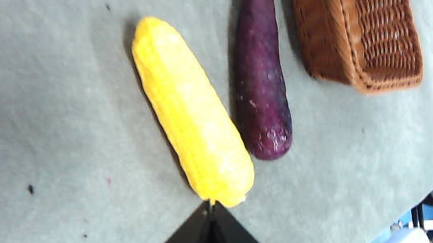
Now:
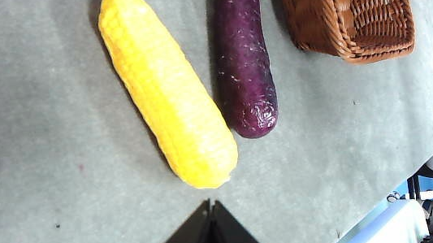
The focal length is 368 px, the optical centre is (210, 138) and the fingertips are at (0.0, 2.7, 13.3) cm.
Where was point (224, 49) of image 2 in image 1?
[244, 76]
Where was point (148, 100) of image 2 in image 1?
[174, 121]
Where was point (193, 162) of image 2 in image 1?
[213, 181]
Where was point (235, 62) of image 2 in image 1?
[254, 89]
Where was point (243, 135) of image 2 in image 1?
[258, 156]
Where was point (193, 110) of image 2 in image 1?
[215, 132]
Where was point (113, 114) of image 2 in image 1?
[140, 132]
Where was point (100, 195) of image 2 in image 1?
[124, 208]
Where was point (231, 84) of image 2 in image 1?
[250, 108]
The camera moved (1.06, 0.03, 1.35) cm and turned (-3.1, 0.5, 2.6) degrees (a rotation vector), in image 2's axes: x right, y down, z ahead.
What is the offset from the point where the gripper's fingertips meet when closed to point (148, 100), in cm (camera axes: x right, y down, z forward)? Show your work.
Same point in image 1: (174, 121)
Lens distortion: small
With the camera's turn undone = (174, 121) rotated by (3.1, -0.5, -2.6) degrees = (169, 103)
Disparity in x = 169 − 148 = 21 px
Pixels from centre = 169 − 210 = -41 px
Depth = (focal length × move right − pixels from centre × move ahead) ÷ disparity = (368 × 1.06 − (-41) × 1.35) ÷ 21 = (390.08 − (-55.35)) ÷ 21 = 445.43 ÷ 21 = 21.2 cm
Right of the camera = (x − centre x) × depth ÷ focal length = (148 − 210) × 21.2 ÷ 368 = -3.6 cm
Down from the camera = (y − centre y) × depth ÷ focal length = (100 − 138) × 21.2 ÷ 368 = -2.2 cm
From the fingertips = (right, down, depth) − fingertips = (-3.6, -2.2, 21.2) − (0.0, 2.7, 13.3) = (-3.6, -4.9, 7.9) cm
Is that point where the fingertips would close? no
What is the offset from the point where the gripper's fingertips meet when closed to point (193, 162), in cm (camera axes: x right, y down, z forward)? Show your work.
Same point in image 1: (213, 181)
Lens distortion: small
With the camera's turn undone = (213, 181) rotated by (3.1, -0.5, -2.6) degrees = (211, 161)
Disparity in x = 211 − 193 = 18 px
Pixels from centre = 211 − 210 = 1 px
Depth = (focal length × move right − pixels from centre × move ahead) ÷ disparity = (368 × 1.06 − 1 × 1.35) ÷ 18 = (390.08 − 1.35) ÷ 18 = 388.73 ÷ 18 = 21.6 cm
Right of the camera = (x − centre x) × depth ÷ focal length = (193 − 210) × 21.6 ÷ 368 = -1.0 cm
Down from the camera = (y − centre y) × depth ÷ focal length = (162 − 138) × 21.6 ÷ 368 = 1.4 cm
From the fingertips = (right, down, depth) − fingertips = (-1.0, 1.4, 21.6) − (0.0, 2.7, 13.3) = (-1.0, -1.3, 8.3) cm
Is that point where the fingertips would close? no
